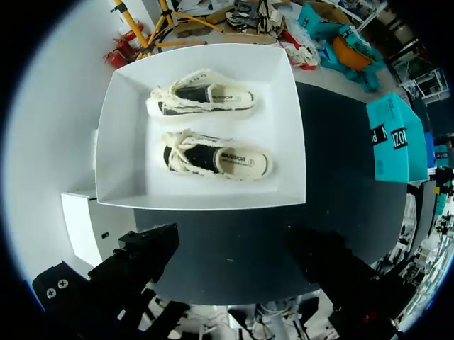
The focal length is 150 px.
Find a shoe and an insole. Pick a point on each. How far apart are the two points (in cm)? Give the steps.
Shoe: at (188, 152), depth ≈ 27.3 cm
Insole: at (243, 163), depth ≈ 31.1 cm
Offset in the image plane ≈ 10.8 cm
Depth offset = 31.1 - 27.3 = 3.8 cm
Straight-line distance = √(offset in the image plane² + depth offset²) = √(10.8² + 3.8²) = 11.4 cm
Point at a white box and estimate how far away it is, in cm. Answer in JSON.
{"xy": [131, 180], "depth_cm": 32.2}
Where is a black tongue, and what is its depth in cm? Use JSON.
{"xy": [197, 93], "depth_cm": 27.8}
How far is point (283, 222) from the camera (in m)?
0.345
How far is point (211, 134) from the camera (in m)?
0.340
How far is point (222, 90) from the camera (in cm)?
30.9
